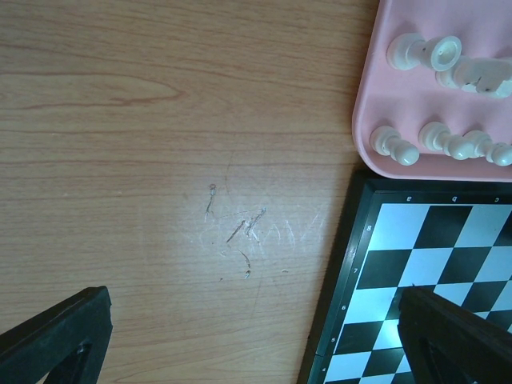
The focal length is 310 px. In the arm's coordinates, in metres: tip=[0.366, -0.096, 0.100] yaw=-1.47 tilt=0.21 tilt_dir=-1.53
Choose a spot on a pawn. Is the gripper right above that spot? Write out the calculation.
Pawn: at (386, 140)
Where the gripper would land: (221, 189)
Error right in the picture ≈ 0.086 m
Error up in the picture ≈ 0.026 m
Picture right, in the arm's axes = (cos(yaw), sin(yaw)) = (cos(-1.47), sin(-1.47)) = (0.101, -0.995)
Picture up, in the arm's axes = (-sin(yaw), cos(yaw)) = (0.995, 0.101)
Move = error right * picture right + error up * picture up = 0.086 * (0.101, -0.995) + 0.026 * (0.995, 0.101) = (0.035, -0.083) m
Target = tip + move = (0.366, -0.096) + (0.035, -0.083) = (0.401, -0.179) m
Length of the move = sqrt(0.035^2 + (-0.083)^2) = 0.090 m
Lined up (within 0.02 m)? 0.090 >= 0.02, so no
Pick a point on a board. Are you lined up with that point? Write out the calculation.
Board: at (438, 236)
Where the gripper would land: (221, 189)
Error right in the picture ≈ 0.134 m
Error up in the picture ≈ -0.038 m
Picture right, in the arm's axes = (cos(yaw), sin(yaw)) = (cos(-1.47), sin(-1.47)) = (0.101, -0.995)
Picture up, in the arm's axes = (-sin(yaw), cos(yaw)) = (0.995, 0.101)
Move = error right * picture right + error up * picture up = 0.134 * (0.101, -0.995) + (-0.038) * (0.995, 0.101) = (-0.024, -0.137) m
Target = tip + move = (0.366, -0.096) + (-0.024, -0.137) = (0.342, -0.233) m
Length of the move = sqrt((-0.024)^2 + (-0.137)^2) = 0.139 m
Lined up (within 0.02 m)? 0.139 >= 0.02, so no
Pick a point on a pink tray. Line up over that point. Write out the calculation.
Pink tray: at (404, 100)
Where the gripper would land: (221, 189)
Error right in the picture ≈ 0.099 m
Error up in the picture ≈ 0.045 m
Picture right, in the arm's axes = (cos(yaw), sin(yaw)) = (cos(-1.47), sin(-1.47)) = (0.101, -0.995)
Picture up, in the arm's axes = (-sin(yaw), cos(yaw)) = (0.995, 0.101)
Move = error right * picture right + error up * picture up = 0.099 * (0.101, -0.995) + 0.045 * (0.995, 0.101) = (0.055, -0.094) m
Target = tip + move = (0.366, -0.096) + (0.055, -0.094) = (0.421, -0.190) m
Length of the move = sqrt(0.055^2 + (-0.094)^2) = 0.109 m
Lined up before the move (within 0.02 m)? 0.109 >= 0.02, so no
